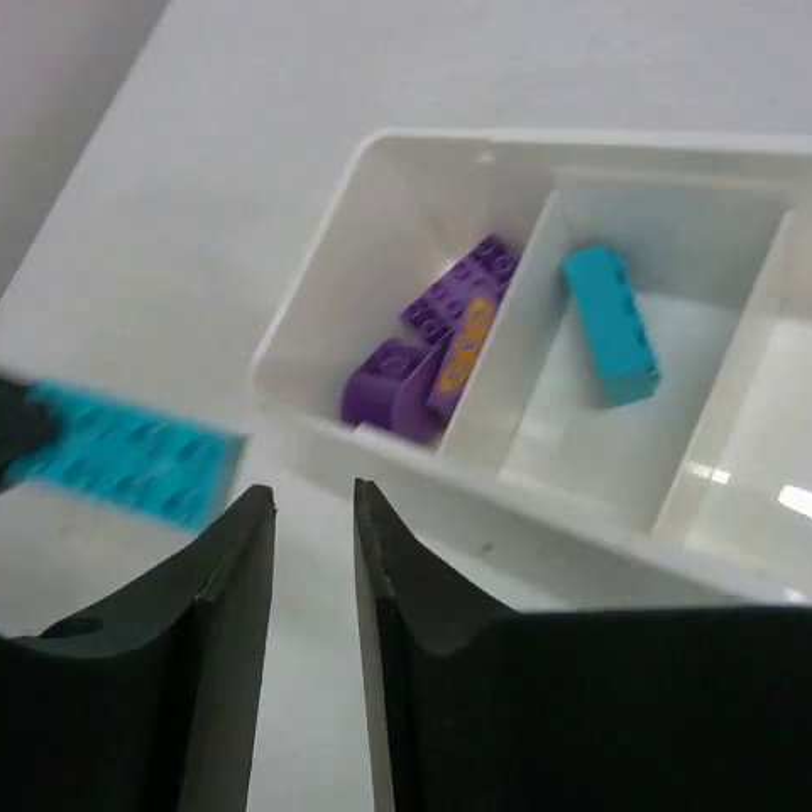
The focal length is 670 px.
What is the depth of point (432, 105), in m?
0.42
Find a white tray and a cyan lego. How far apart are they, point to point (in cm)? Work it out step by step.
White tray: pixel (741, 466), depth ≈ 26.4 cm
Cyan lego: pixel (594, 271), depth ≈ 28.8 cm
Gap in the image plane ≈ 9.6 cm
Depth gap = 28.8 − 26.4 = 2.4 cm
Straight-line distance = √(gap in the image plane² + depth gap²) = √(9.6² + 2.4²) = 9.9 cm
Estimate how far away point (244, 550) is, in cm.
11.2
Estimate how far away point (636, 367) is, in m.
0.27
